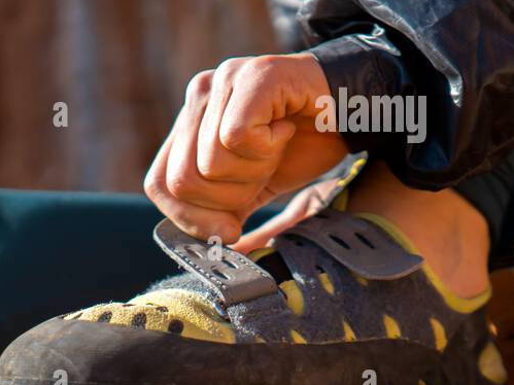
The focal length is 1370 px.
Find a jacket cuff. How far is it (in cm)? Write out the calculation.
Position in the image: (362, 77)
Edges: (353, 35), (376, 149)
Apparent size = √((376 − 353)² + (149 − 35)²) = 116 px
Real size ≈ 5.4 cm
Distance from the camera = focal length × real size / apparent size = 1370 × 5.4 / 116 = 63.8 cm
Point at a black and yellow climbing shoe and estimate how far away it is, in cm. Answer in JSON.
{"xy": [272, 341], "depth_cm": 60.5}
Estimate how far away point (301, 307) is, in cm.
62.6
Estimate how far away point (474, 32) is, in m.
0.63
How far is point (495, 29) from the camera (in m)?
0.63
